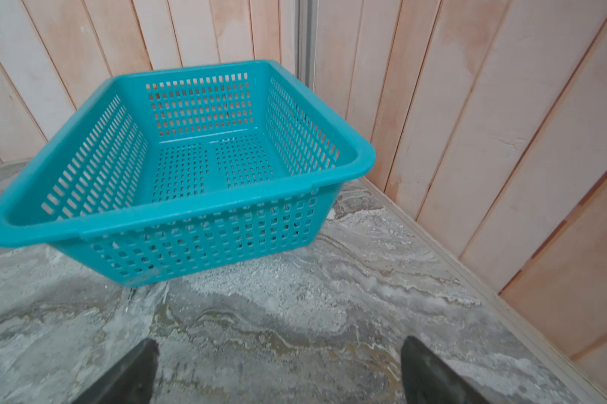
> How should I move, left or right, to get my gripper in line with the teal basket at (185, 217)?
left
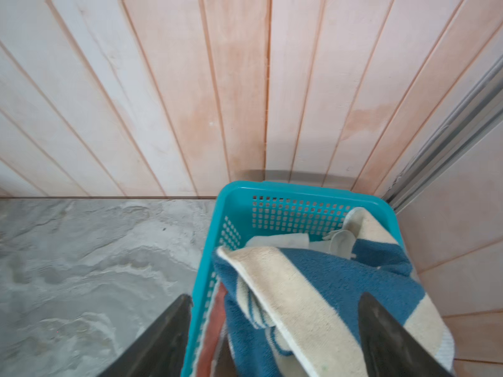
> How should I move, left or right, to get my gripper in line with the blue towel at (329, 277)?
right
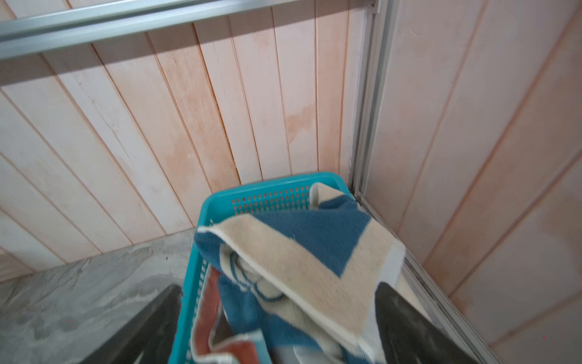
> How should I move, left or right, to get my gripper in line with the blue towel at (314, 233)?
right
